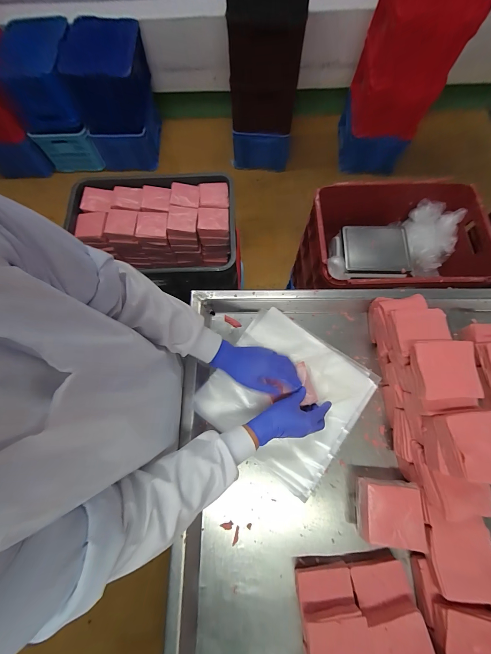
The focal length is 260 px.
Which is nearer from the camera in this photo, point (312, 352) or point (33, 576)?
point (33, 576)

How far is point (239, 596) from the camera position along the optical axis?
0.45 meters

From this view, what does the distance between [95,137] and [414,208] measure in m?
2.02

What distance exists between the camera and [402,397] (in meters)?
0.49

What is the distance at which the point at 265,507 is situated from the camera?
1.602 ft

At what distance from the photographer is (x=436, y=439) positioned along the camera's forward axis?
413 mm

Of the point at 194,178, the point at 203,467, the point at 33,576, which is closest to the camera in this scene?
the point at 33,576

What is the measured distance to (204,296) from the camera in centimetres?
61.7

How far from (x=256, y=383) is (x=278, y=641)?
418 mm

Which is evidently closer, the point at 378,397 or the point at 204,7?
the point at 378,397

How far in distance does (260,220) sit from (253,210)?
0.301ft

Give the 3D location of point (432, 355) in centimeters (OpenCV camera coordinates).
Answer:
(31.0, 4.7, 43.1)

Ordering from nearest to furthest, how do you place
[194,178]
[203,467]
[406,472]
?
[203,467] < [406,472] < [194,178]

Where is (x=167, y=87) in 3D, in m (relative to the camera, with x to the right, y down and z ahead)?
(-0.631, -1.935, 2.093)

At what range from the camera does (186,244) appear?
2.827 feet

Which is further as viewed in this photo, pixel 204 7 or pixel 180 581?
pixel 204 7

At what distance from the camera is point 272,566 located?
46.1 centimetres

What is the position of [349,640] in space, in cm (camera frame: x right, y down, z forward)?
(15.0, 45.5, 37.6)

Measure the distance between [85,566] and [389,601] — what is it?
469 mm

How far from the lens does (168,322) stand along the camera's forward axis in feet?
1.48

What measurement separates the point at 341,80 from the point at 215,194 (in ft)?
6.67

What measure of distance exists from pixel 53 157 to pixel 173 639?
2.52 m

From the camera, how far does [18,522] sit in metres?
0.19
